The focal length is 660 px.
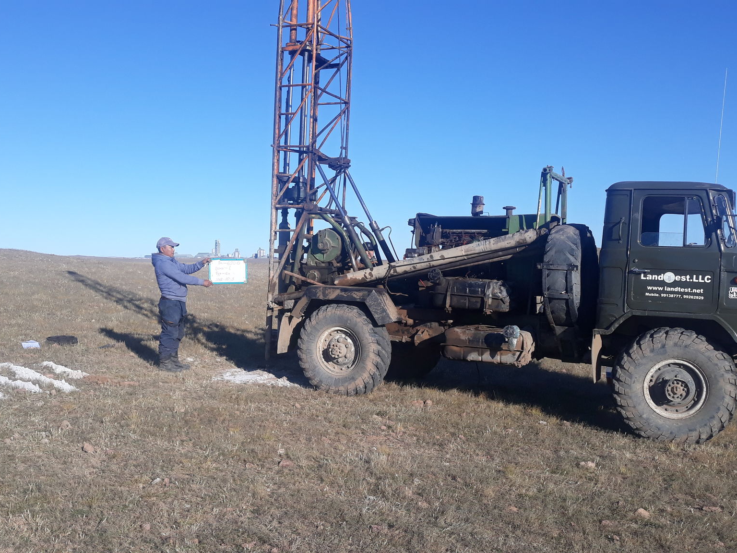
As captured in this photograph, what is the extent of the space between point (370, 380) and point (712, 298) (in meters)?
3.90

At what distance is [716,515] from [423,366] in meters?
5.22

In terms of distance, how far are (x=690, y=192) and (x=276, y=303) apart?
5.55 metres

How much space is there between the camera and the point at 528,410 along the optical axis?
25.7 feet

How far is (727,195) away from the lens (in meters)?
7.16

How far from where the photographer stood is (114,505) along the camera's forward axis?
4.52 m

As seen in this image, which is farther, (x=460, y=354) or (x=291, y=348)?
(x=291, y=348)

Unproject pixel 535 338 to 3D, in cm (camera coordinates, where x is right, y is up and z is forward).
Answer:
(198, -74, 799)

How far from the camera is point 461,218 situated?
954 cm

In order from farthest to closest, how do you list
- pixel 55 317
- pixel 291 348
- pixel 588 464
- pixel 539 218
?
pixel 55 317 → pixel 291 348 → pixel 539 218 → pixel 588 464

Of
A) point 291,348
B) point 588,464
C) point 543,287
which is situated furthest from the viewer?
point 291,348

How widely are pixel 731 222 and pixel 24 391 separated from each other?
7.96 m

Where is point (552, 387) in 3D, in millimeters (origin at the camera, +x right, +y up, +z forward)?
(2581, -1557, 9444)

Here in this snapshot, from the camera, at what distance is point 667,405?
6.94m

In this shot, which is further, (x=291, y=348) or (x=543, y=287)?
(x=291, y=348)

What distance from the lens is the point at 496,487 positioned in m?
5.29

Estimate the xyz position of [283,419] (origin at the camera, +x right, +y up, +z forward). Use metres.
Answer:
(-0.90, -1.53, 6.98)

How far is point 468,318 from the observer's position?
8674 mm

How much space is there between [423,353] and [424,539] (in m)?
5.49

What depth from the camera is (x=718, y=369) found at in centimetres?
673

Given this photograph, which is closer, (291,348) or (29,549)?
(29,549)

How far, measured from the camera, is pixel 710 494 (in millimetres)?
5402

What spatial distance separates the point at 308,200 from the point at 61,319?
266 inches
